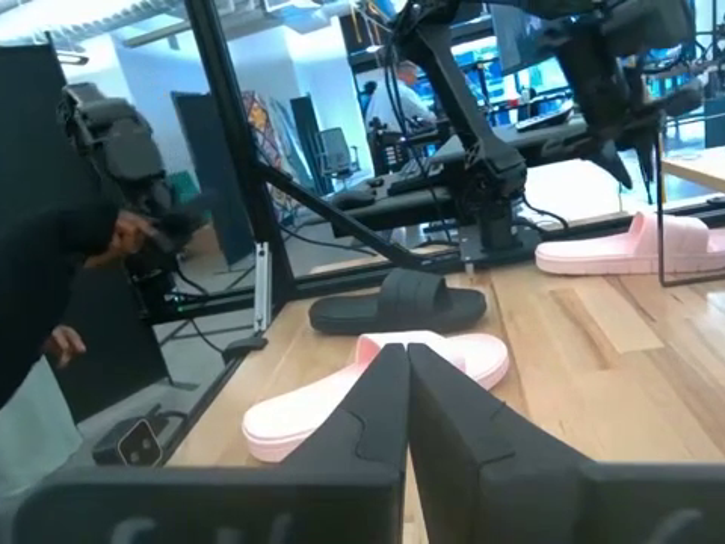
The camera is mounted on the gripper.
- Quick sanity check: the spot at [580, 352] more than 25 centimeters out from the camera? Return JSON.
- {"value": true}
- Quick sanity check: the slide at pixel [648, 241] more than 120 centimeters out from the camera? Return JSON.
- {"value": false}
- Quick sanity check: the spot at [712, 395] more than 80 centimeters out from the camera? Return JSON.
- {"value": false}
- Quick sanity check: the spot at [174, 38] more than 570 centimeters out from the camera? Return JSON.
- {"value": false}
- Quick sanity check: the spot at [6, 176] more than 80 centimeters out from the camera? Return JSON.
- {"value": true}
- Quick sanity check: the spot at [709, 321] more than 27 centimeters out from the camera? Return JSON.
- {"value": true}
